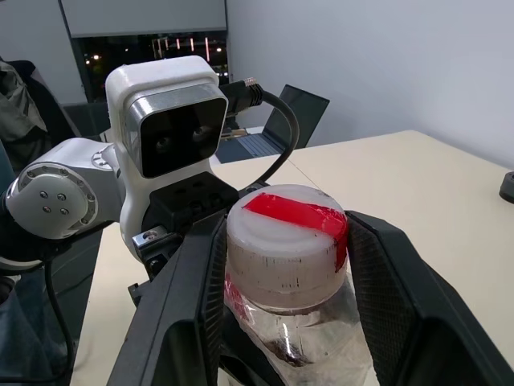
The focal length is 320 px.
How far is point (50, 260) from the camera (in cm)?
25.0
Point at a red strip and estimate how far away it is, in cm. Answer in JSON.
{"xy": [324, 219], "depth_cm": 9.0}
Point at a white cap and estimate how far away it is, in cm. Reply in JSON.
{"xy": [281, 265], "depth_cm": 8.3}
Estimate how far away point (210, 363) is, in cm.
6.5
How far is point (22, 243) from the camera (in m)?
0.228
